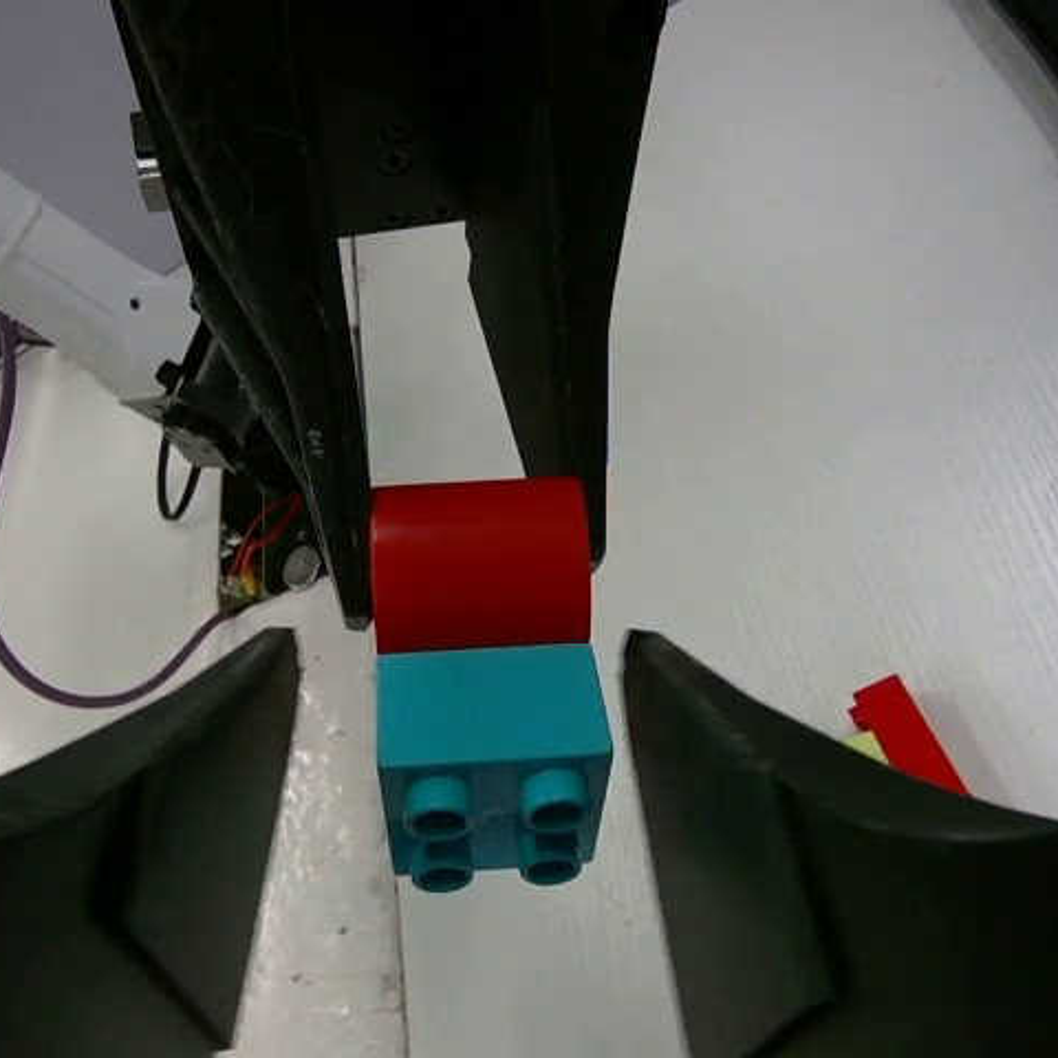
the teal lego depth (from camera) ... 11.3 cm
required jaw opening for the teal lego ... 2.9 cm
